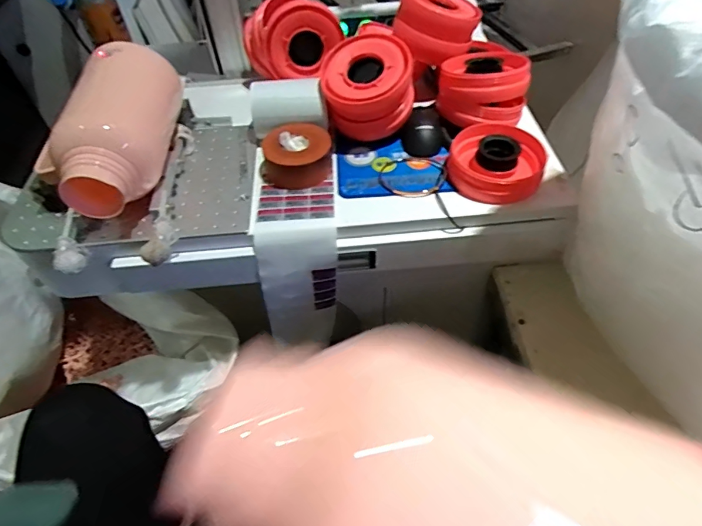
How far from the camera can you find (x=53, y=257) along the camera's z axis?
546 mm

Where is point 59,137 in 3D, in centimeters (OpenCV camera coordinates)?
(-32.0, -13.9, 50.0)

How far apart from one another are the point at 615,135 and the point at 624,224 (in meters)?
0.09

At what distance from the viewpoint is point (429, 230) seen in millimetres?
607

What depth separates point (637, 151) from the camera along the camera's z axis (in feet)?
1.24

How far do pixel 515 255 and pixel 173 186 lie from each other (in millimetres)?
482

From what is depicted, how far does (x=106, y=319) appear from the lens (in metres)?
0.99

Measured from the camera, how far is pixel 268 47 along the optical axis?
68.0 cm

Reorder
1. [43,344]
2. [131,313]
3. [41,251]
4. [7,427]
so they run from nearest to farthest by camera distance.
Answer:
[41,251] < [7,427] < [43,344] < [131,313]

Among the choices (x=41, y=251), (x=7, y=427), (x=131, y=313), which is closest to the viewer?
(x=41, y=251)

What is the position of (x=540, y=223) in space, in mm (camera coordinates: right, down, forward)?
(256, -54, 616)

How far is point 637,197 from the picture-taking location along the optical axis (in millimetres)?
400

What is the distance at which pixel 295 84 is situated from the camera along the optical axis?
2.167 feet

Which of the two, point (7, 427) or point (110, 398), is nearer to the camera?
point (110, 398)

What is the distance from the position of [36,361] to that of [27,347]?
2.9 cm

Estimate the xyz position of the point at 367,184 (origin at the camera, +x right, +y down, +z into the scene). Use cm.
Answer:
(2.3, -10.9, 63.0)

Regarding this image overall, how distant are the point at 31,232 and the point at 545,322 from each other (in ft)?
2.27

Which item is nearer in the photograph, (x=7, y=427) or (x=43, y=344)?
(x=7, y=427)

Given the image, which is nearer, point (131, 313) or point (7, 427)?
point (7, 427)

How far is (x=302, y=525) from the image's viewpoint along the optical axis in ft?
0.57

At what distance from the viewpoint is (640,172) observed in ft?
1.26

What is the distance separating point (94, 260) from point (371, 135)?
409mm

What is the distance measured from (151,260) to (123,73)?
22.7 cm
